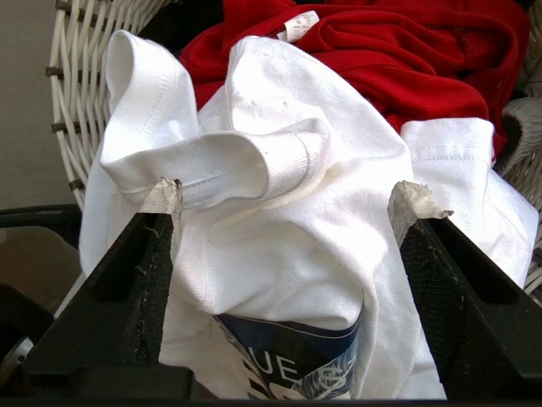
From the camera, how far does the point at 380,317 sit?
0.177 metres

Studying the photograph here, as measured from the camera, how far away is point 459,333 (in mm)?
78

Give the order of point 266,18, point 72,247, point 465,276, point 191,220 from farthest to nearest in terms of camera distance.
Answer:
1. point 72,247
2. point 266,18
3. point 191,220
4. point 465,276

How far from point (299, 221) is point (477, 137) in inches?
4.30

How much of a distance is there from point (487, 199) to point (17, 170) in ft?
2.241

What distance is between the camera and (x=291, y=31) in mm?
217

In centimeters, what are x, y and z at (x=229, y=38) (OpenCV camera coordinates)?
(-2.6, -10.3, 23.1)

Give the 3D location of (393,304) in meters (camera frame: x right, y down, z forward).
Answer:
(0.058, 0.047, 0.176)

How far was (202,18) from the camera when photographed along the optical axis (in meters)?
0.272

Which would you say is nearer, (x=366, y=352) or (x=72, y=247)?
(x=366, y=352)

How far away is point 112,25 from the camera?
25.9cm

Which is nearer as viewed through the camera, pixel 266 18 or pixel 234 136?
pixel 234 136

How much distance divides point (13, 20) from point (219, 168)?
60.2 cm

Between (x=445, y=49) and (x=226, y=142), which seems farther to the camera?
(x=445, y=49)

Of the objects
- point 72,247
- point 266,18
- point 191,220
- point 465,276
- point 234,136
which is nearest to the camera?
point 465,276

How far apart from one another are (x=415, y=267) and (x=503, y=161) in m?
0.231

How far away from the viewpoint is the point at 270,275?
169mm

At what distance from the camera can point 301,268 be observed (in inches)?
6.50

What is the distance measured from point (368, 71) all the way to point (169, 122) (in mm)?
116

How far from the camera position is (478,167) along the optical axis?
0.623ft

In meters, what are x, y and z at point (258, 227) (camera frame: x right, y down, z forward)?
(-0.006, 0.010, 0.163)

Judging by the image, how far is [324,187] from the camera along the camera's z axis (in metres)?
0.161

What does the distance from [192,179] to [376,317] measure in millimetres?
105
